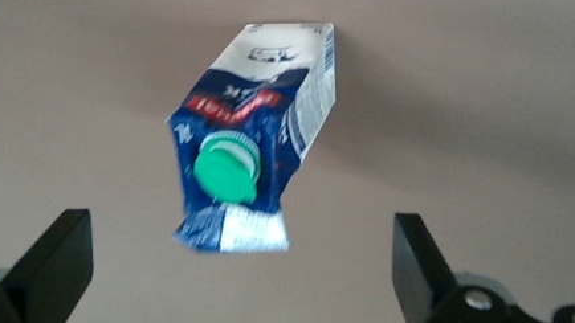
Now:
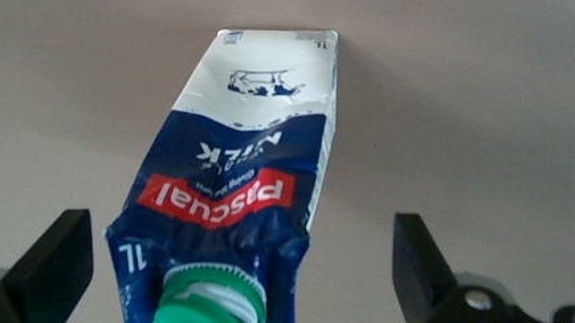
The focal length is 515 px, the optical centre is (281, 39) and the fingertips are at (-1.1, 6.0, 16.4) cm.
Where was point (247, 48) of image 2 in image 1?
[264, 34]
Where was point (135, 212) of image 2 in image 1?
[184, 110]
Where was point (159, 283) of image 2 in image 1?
[198, 147]
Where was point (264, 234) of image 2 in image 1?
[257, 118]
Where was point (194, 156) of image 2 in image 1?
[222, 92]
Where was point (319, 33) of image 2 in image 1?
[319, 24]
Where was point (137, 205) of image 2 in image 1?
[185, 108]
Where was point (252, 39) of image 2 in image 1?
[268, 29]
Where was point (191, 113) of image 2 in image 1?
[221, 70]
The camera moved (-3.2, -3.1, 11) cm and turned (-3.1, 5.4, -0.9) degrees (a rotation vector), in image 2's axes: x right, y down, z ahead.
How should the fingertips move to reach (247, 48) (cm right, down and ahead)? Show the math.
Same point in image 1: (264, 34)
Lens distortion: small
With the camera's turn undone = (264, 34) rotated by (3.1, -5.4, 0.9) degrees = (215, 5)
Disparity in y = 5 - 48 = -43 px
Pixels from centre = 5 - 39 = -34 px
Depth = (focal length × move down - pixels from centre × move ahead) / disparity = (515 × (-3.1) - (-34) × 11) / (-43) = (-1596.5 - (-374)) / (-43) = -1222.5 / (-43) = 28.4 cm
Right of the camera = (x - centre x) × depth / focal length = (247 - 281) × 28.4 / 515 = -1.9 cm
Down from the camera = (y - centre y) × depth / focal length = (48 - 39) × 28.4 / 515 = 0.5 cm
Offset = (right, down, depth) - fingertips = (-1.9, 0.5, 28.4) - (-1.1, 6.0, 16.4) = (-0.8, -5.5, 12.0) cm
Would closing now pinch that exact spot? no
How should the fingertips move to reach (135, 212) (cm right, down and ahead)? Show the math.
Same point in image 1: (184, 110)
Lens distortion: small
With the camera's turn undone = (184, 110) rotated by (3.1, -5.4, 0.9) degrees = (132, 81)
Disparity in y = 81 - 212 = -131 px
Pixels from centre = 81 - 39 = 42 px
Depth = (focal length × move down - pixels from centre × move ahead) / disparity = (515 × (-3.1) - 42 × 11) / (-131) = (-1596.5 - 462) / (-131) = -2058.5 / (-131) = 15.7 cm
Right of the camera = (x - centre x) × depth / focal length = (135 - 281) × 15.7 / 515 = -4.5 cm
Down from the camera = (y - centre y) × depth / focal length = (212 - 39) × 15.7 / 515 = 5.3 cm
Offset = (right, down, depth) - fingertips = (-4.5, 5.3, 15.7) - (-1.1, 6.0, 16.4) = (-3.4, -0.7, -0.7) cm
Would closing now pinch that exact spot? maybe
